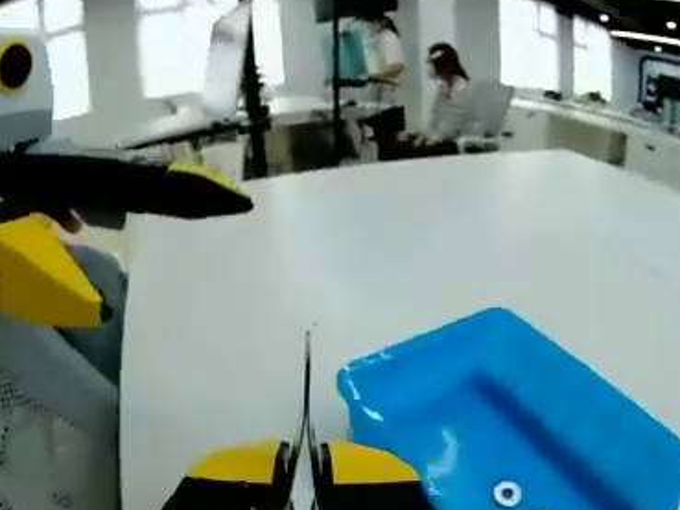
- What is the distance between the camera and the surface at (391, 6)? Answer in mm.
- That's 1508 millimetres.
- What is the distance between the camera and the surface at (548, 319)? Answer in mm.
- That's 304 millimetres.
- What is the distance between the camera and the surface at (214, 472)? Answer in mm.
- That's 76 millimetres.
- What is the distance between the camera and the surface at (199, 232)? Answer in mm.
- That's 486 millimetres.
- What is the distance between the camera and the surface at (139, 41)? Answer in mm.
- That's 3216 millimetres.
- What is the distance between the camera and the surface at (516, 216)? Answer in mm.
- That's 524 millimetres.
